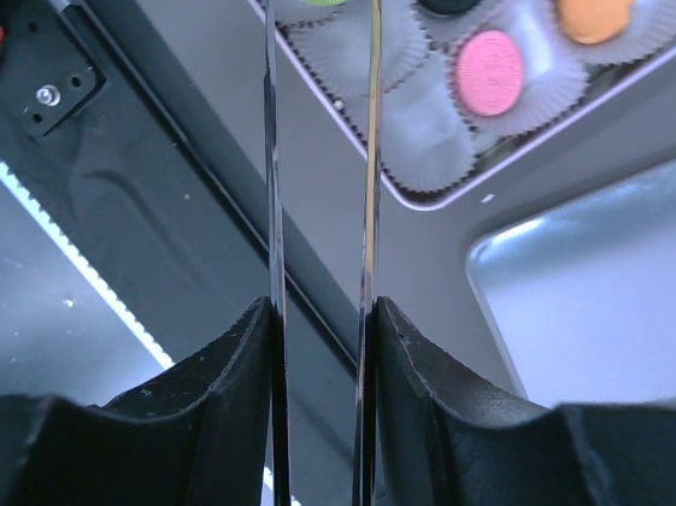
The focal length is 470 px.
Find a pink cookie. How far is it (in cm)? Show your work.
Pixel: (488, 69)
Edge pixels: (489, 30), (489, 116)
Size in pixels = 116 − 30 = 86 px
Physical size ≈ 4.3 cm
Distance = focal length × physical size / size in pixels = 470 × 4.3 / 86 = 23.5 cm
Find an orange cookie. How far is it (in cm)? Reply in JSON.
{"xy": [595, 1], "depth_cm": 23.8}
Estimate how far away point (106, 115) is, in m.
0.315
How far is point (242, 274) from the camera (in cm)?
34.6
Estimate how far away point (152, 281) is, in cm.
35.4
